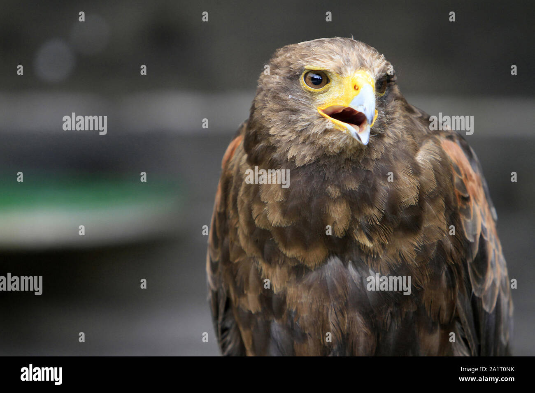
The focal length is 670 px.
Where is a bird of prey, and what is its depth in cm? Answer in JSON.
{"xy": [352, 221], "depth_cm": 31.5}
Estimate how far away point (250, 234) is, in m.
0.335
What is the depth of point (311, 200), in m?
0.313
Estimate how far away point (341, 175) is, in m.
0.308
